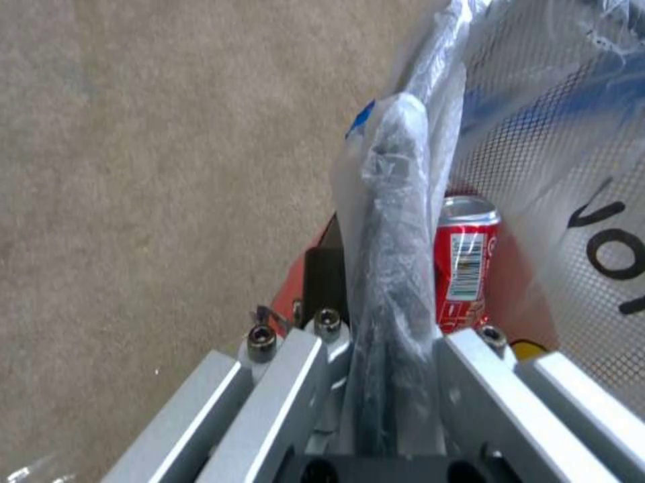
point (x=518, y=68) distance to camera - 16 centimeters
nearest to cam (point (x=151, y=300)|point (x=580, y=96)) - point (x=580, y=96)
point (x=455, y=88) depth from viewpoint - 12 centimeters
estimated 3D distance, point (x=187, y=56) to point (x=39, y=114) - 24 centimeters
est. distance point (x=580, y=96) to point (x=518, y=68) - 3 centimeters
